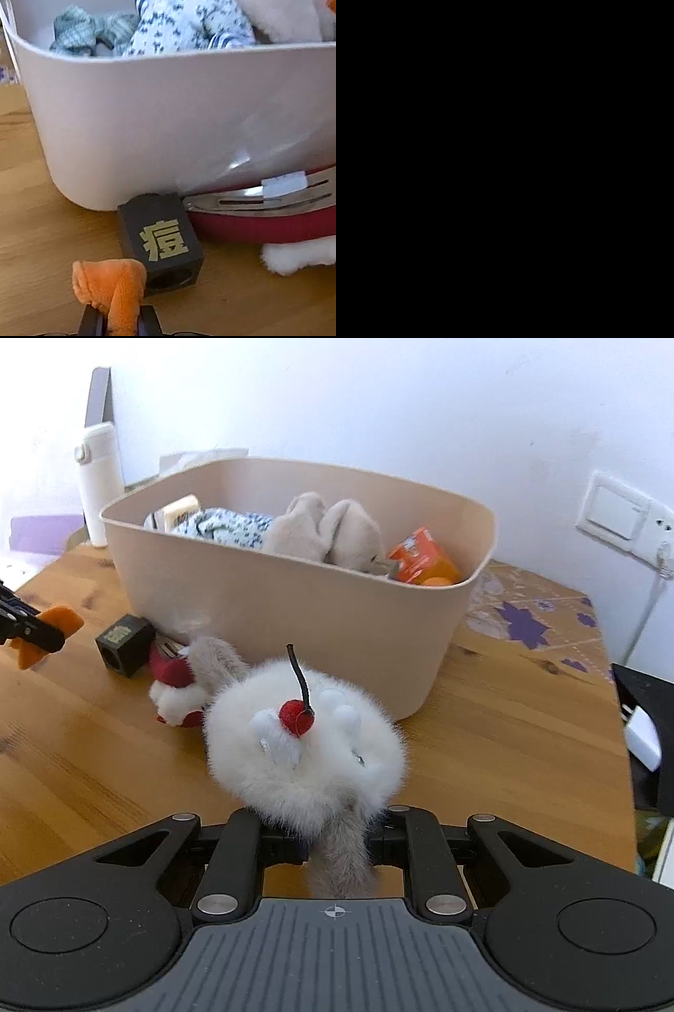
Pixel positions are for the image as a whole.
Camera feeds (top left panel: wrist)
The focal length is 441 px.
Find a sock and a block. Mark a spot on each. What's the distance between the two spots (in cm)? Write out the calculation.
Sock: at (116, 297), depth ≈ 12.5 cm
Block: at (162, 241), depth ≈ 21.1 cm
Offset in the image plane ≈ 2.4 cm
Depth offset = 21.1 - 12.5 = 8.6 cm
Straight-line distance = √(offset in the image plane² + depth offset²) = √(2.4² + 8.6²) = 8.9 cm
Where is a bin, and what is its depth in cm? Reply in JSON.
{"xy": [240, 120], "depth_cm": 18.7}
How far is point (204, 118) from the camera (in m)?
0.181
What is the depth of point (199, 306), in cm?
22.6
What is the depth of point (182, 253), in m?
0.208
